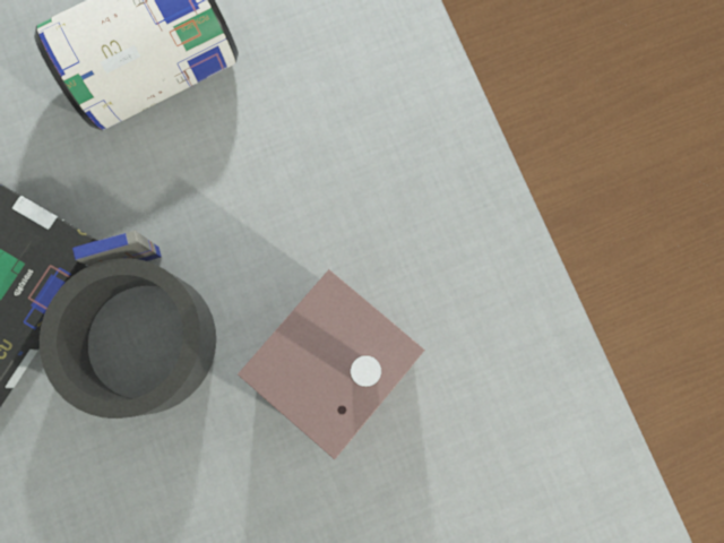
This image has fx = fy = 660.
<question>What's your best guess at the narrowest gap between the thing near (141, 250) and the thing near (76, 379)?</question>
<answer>About 0.5 centimeters</answer>
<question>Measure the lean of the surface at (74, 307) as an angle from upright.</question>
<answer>About 1°</answer>
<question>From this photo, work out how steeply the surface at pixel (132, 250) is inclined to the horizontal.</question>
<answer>About 90°</answer>
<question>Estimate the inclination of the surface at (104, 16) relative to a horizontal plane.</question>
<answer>About 7°</answer>
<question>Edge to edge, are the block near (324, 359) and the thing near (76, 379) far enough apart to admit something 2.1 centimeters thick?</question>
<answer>Yes</answer>
